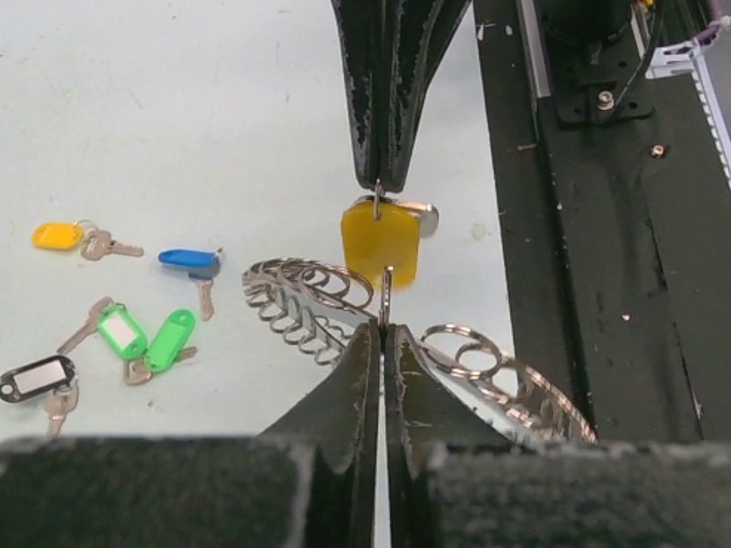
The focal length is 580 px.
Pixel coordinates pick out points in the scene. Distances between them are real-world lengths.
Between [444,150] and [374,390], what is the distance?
369 millimetres

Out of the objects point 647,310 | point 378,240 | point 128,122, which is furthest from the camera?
point 128,122

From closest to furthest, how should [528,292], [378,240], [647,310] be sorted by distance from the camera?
[378,240], [647,310], [528,292]

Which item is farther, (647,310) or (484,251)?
(484,251)

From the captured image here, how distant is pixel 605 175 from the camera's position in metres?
0.410

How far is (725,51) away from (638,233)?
0.181 meters

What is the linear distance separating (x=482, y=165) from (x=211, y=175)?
21.7 centimetres

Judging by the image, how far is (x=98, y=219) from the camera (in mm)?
476

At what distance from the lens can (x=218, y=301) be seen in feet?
1.396

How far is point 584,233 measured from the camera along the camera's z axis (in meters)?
0.397

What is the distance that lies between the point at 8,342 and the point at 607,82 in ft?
1.618

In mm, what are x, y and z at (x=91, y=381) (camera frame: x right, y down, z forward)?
(-195, 76, 419)

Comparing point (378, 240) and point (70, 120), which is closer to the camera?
point (378, 240)

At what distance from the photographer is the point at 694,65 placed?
1.428ft

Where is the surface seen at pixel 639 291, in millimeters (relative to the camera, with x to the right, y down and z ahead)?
(180, 11, 373)

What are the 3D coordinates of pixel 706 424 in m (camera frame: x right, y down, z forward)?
(0.201, 0.089, 0.332)

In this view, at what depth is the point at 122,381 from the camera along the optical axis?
16.31 inches

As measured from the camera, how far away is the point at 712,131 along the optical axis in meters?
0.410

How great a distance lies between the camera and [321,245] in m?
0.430

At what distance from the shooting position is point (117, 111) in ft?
1.712

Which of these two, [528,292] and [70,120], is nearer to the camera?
[528,292]

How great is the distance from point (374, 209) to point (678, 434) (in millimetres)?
284

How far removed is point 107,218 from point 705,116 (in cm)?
46.8
